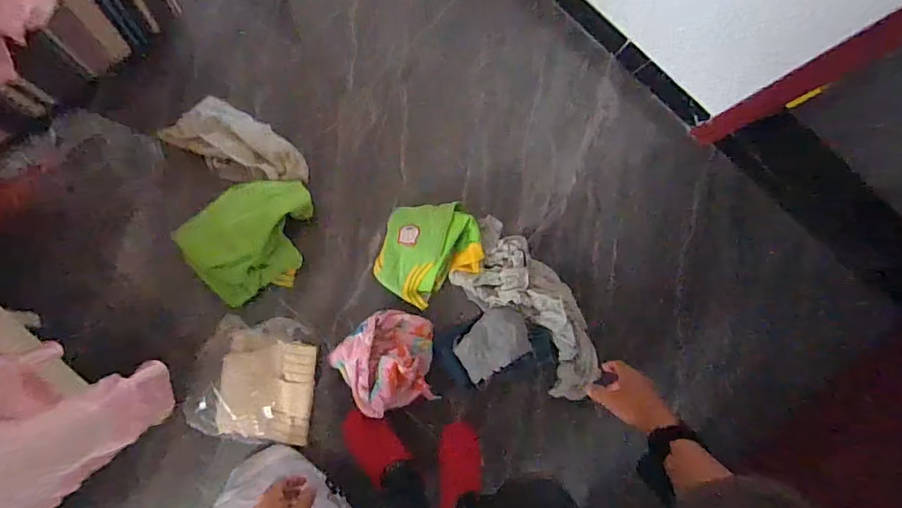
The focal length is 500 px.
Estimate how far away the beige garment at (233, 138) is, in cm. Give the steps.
Edges: (181, 115), (307, 182)
Real size ≈ 35.8 cm
Apparent size = √((307 - 181)² + (182 - 115)²) = 143 px
Distance = focal length × real size / apparent size = 500 × 35.8 / 143 = 125.2 cm
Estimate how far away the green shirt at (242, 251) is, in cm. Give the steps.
Edges: (173, 239), (311, 197)
Real size ≈ 35.7 cm
Apparent size = √((311 - 173)² + (239 - 197)²) = 144 px
Distance = focal length × real size / apparent size = 500 × 35.7 / 144 = 124.0 cm
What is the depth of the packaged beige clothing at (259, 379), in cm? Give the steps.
Edges: (190, 385), (315, 384)
Real size ≈ 29.5 cm
Apparent size = √((315 - 190)² + (385 - 384)²) = 125 px
Distance = focal length × real size / apparent size = 500 × 29.5 / 125 = 118.0 cm
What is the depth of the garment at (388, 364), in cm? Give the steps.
Edges: (380, 310), (380, 418)
Real size ≈ 26.1 cm
Apparent size = 418 - 310 = 108 px
Distance = focal length × real size / apparent size = 500 × 26.1 / 108 = 120.8 cm
